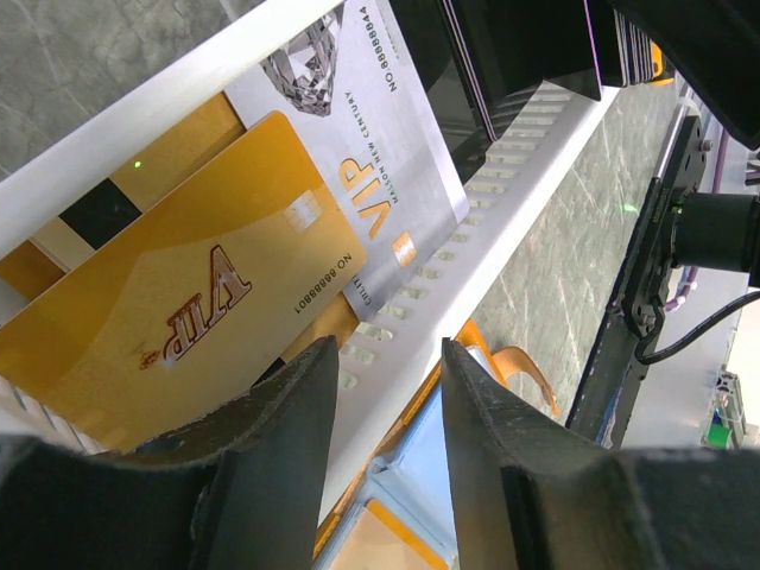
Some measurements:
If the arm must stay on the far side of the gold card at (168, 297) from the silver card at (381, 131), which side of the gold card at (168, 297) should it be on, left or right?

left

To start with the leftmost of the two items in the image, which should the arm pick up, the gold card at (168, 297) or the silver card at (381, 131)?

the gold card

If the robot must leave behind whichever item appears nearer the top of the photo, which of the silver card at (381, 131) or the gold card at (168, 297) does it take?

the gold card

